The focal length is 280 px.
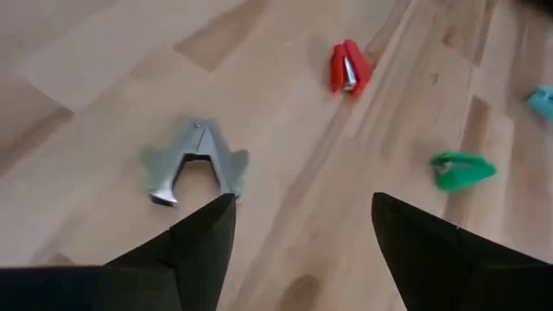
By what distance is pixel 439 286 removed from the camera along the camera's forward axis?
0.223 feet

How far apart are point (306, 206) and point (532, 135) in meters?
0.231

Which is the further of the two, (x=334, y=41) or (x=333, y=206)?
(x=334, y=41)

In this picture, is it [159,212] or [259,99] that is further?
[259,99]

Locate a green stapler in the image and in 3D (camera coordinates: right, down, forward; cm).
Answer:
(462, 168), at (12.2, 0.9, 18.7)

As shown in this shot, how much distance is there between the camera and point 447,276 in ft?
0.214

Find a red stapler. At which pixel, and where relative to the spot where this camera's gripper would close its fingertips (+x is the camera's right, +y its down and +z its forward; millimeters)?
(350, 67), offset (39, -82, 94)

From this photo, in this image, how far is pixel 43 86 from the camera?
15.3 cm

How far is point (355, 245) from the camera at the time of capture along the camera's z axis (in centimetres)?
16.4

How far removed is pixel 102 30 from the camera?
0.177 metres

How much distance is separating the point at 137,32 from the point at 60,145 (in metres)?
0.088

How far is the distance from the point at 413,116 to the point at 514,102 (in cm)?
12.5

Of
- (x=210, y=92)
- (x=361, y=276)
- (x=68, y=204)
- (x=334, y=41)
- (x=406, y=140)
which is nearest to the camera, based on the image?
(x=68, y=204)

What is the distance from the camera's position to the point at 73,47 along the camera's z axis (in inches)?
6.58

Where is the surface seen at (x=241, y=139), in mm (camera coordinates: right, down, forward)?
(-25, -10, 172)

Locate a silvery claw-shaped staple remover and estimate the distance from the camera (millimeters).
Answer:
(198, 142), 154 millimeters

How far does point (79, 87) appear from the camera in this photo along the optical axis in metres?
0.158

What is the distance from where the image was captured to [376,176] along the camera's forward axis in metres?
0.187

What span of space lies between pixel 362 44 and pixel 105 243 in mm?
230

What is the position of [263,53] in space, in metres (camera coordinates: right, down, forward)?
(-0.014, -0.075, 0.204)
